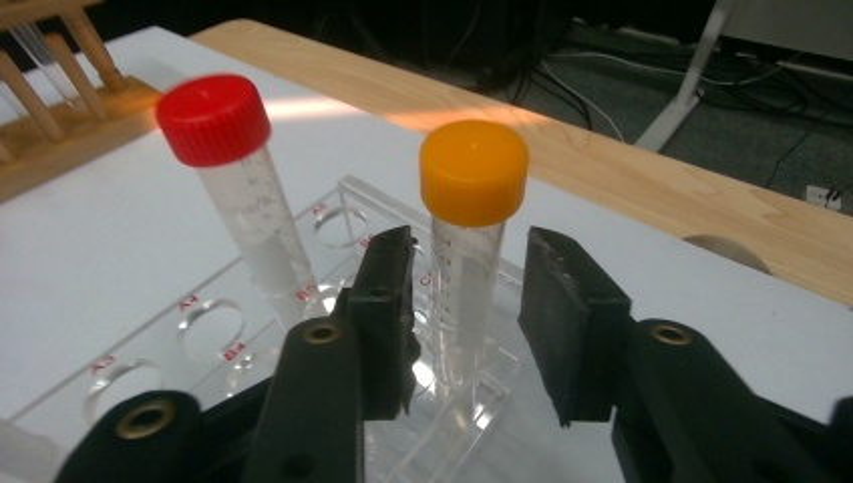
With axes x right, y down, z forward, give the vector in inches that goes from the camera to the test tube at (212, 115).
(-1.6, -0.9, 3.3)
